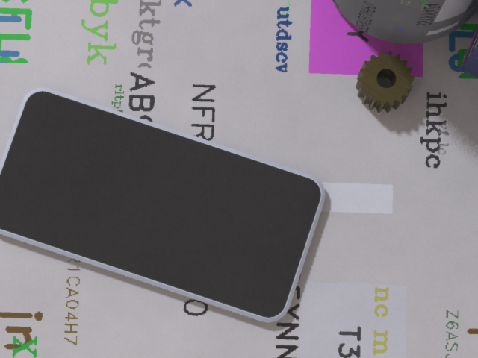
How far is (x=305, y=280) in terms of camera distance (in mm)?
724

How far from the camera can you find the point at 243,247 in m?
0.718

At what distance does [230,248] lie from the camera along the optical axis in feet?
2.354

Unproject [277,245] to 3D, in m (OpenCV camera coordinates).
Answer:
(0.017, 0.029, 0.718)

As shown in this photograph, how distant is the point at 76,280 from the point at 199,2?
13.9 centimetres

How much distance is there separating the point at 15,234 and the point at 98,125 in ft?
0.201

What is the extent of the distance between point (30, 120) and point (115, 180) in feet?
0.154

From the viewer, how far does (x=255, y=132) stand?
73.2cm

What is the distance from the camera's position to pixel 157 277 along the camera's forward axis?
716mm

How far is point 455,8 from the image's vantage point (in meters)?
0.671

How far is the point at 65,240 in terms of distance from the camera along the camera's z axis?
2.356ft

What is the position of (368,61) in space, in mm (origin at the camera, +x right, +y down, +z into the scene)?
(57, -52, 716)

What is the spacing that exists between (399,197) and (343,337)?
0.068 meters

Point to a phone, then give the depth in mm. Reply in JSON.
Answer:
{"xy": [157, 204], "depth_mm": 720}

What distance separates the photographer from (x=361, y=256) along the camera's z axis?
72.5 cm
